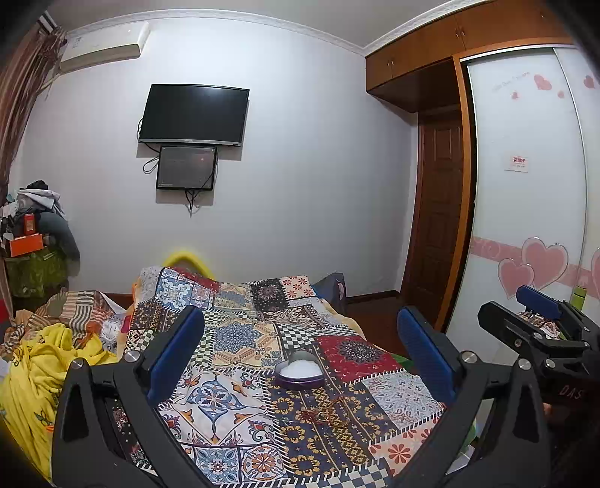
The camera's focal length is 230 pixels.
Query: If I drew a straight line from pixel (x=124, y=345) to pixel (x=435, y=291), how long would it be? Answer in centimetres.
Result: 220.1 cm or so.
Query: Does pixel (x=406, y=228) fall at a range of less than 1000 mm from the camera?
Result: No
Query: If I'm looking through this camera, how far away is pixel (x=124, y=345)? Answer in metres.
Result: The depth is 0.481 m.
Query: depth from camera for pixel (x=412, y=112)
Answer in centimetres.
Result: Looks like 195.1 cm.
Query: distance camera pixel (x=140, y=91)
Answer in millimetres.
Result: I'd estimate 1073 mm.
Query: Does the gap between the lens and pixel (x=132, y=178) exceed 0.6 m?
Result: Yes
